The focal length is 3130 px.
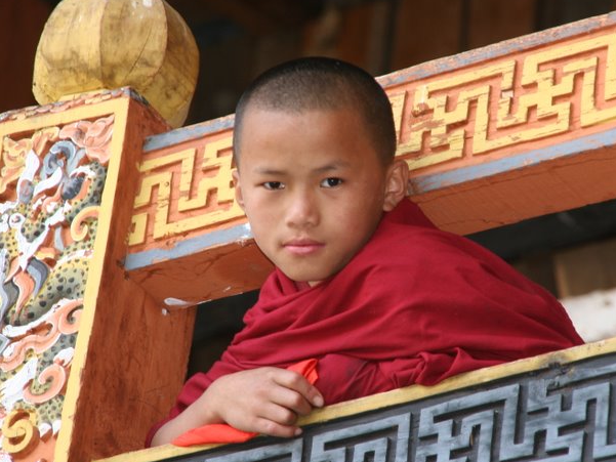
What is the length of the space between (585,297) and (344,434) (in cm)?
574

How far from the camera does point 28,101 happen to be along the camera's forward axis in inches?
405

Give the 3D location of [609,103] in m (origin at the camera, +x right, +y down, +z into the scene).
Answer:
(0.49, -0.20, 5.03)

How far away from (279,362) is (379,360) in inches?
8.7

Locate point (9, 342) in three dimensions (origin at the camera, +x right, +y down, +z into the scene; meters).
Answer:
(-0.53, 0.20, 5.53)

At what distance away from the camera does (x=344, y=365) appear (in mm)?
4875

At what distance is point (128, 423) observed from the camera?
5438 millimetres

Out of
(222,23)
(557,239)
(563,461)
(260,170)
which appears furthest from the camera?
(222,23)

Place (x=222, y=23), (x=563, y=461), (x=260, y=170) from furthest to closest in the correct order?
(x=222, y=23) > (x=260, y=170) > (x=563, y=461)

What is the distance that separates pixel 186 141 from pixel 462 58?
63 cm

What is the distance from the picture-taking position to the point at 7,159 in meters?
5.92

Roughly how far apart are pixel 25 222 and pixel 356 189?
0.90 m

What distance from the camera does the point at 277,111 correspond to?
516 cm

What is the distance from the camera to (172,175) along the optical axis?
570 centimetres

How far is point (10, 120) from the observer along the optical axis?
19.7ft

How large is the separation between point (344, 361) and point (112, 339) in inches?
26.2

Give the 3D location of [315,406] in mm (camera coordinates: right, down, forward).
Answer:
(11, 267, 4770)

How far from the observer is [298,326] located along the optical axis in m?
5.03

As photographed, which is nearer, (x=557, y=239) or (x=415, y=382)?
(x=415, y=382)

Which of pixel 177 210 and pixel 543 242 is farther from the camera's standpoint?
pixel 543 242

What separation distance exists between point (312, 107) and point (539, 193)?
402mm

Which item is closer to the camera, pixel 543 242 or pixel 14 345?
pixel 14 345

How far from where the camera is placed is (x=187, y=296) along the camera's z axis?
5.71m
